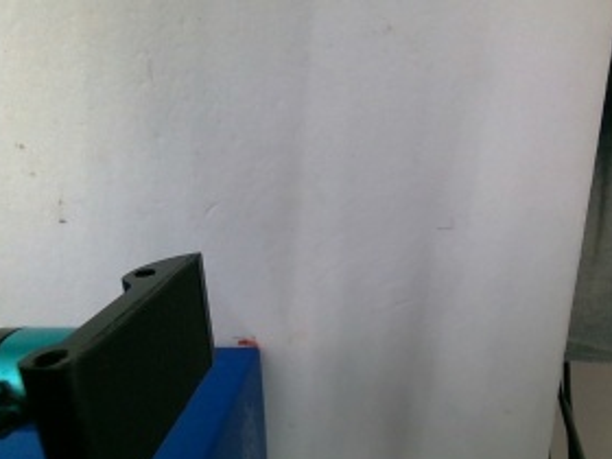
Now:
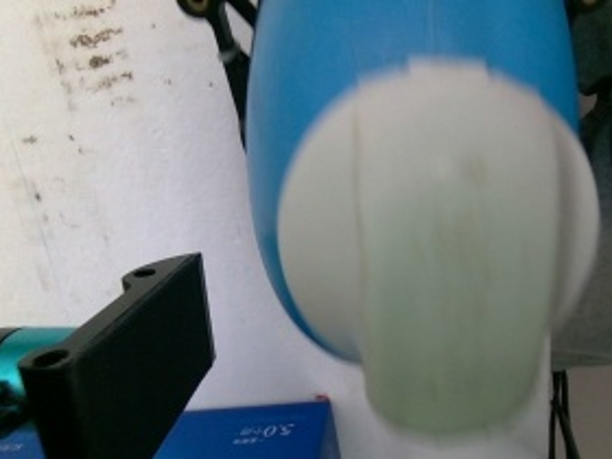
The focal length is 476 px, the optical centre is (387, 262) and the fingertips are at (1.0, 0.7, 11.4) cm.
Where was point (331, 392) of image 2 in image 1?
[261, 337]
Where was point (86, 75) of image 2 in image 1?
out of view
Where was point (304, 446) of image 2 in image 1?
[210, 402]
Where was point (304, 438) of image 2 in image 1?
[213, 391]
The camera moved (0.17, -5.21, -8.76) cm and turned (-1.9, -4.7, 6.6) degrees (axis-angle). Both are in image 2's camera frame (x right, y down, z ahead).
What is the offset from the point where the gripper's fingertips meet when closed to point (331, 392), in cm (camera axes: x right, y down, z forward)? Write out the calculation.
In image 1: (261, 337)
Lens distortion: small
Without the rotation = (261, 337) rotated by (1.9, 4.7, -6.6) degrees = (311, 331)
Disparity in y = 331 - 392 = -61 px
Pixels from centre = 331 - 262 = 69 px
Depth = (focal length · move down - pixels from centre · move ahead) / disparity = (476 · (-5.21) - 69 · (-8.76)) / (-61) = (-2479.96 - (-604.44)) / (-61) = -1875.52 / (-61) = 30.7 cm
Right of the camera = (x - centre x) · depth / focal length = (331 - 387) · 30.7 / 476 = -3.6 cm
Down from the camera = (y - centre y) · depth / focal length = (392 - 262) · 30.7 / 476 = 8.4 cm
Offset = (right, down, depth) - fingertips = (-3.6, 8.4, 30.7) - (1.0, 0.7, 11.4) = (-4.6, 7.7, 19.3) cm
Between the fingers? no
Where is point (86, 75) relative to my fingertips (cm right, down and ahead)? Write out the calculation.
In image 1: out of view, so can't triangulate
Depth by eye ≈ 25.2 cm
Right of the camera ≈ -16.1 cm
Down from the camera ≈ -10.0 cm
Offset = (right, down, depth) - fingertips = (-16.1, -10.0, 25.2) - (1.0, 0.7, 11.4) = (-17.1, -10.7, 13.8) cm
Between the fingers? no
